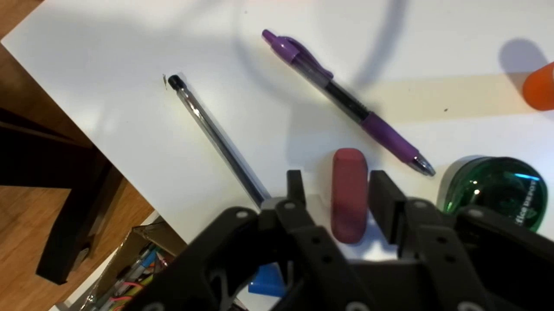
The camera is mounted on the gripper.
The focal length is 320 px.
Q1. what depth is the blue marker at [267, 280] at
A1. 18.6 cm.

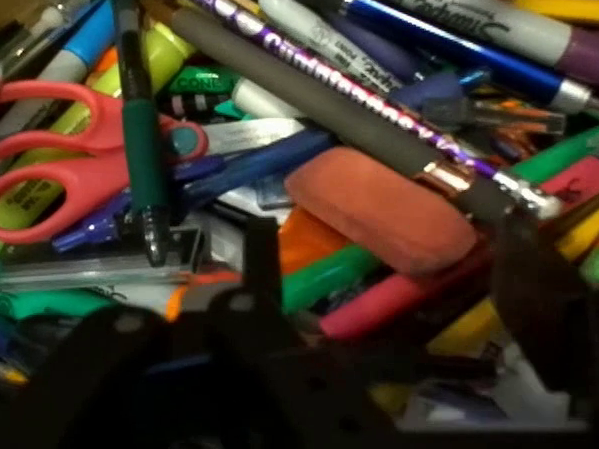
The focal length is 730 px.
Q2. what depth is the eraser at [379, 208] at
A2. 19.7 cm.

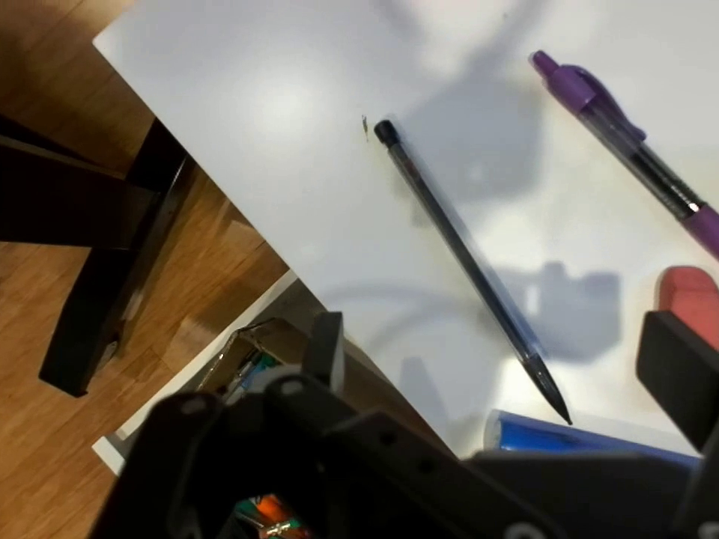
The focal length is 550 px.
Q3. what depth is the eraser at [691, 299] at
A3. 21.2 cm.

